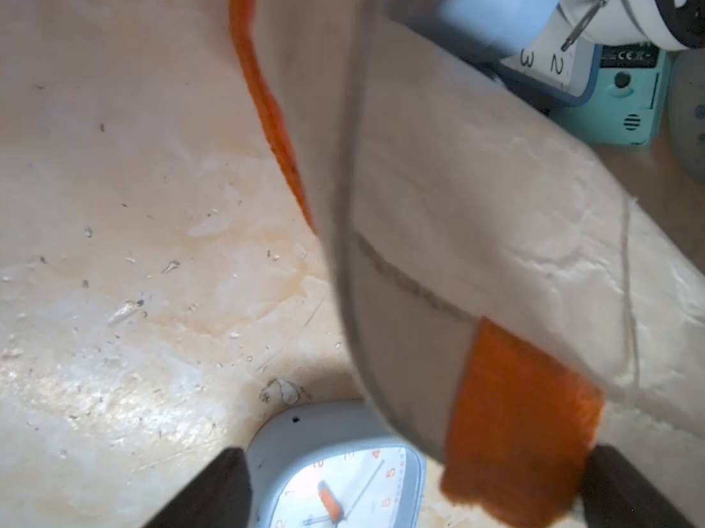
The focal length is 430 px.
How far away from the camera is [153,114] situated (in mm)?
179

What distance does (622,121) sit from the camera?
221 millimetres

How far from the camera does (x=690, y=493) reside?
9.3cm

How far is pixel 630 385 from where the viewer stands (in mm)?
99

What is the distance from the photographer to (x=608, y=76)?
0.22 metres

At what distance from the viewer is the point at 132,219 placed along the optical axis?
185mm

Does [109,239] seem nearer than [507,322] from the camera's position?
No

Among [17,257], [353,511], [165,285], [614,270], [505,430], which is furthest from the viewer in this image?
[353,511]

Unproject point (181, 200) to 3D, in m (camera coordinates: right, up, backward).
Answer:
(-0.070, 0.026, -0.191)

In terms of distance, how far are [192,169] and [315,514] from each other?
16.1cm

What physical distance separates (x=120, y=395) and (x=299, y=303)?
3.19 inches

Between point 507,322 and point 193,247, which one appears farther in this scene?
point 193,247

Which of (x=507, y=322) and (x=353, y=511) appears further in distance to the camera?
(x=353, y=511)

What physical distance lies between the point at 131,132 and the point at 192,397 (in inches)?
4.40

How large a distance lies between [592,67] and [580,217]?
17.5 centimetres

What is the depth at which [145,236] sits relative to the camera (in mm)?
189

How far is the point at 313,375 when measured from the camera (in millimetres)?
238

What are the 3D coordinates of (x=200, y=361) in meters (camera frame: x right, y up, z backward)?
(-0.067, -0.040, -0.211)

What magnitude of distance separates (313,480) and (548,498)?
0.15 m

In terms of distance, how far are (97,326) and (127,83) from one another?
90 millimetres

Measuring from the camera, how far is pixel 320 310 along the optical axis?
23.0 cm

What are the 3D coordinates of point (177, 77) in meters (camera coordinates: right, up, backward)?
(-0.069, 0.071, -0.179)

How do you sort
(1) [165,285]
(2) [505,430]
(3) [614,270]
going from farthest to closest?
(1) [165,285] → (3) [614,270] → (2) [505,430]
